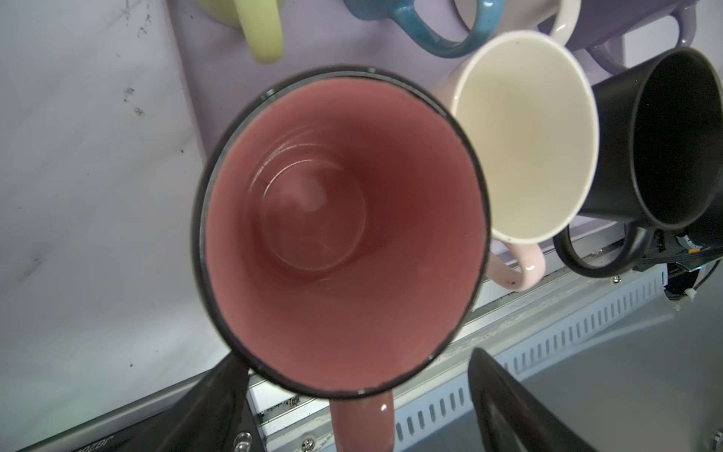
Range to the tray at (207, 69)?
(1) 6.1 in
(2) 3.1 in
1
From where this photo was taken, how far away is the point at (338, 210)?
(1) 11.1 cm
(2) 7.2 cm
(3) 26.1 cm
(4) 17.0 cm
4
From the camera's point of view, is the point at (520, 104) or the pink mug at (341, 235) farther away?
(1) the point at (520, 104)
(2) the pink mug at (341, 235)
2
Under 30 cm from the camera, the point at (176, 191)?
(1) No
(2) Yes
2
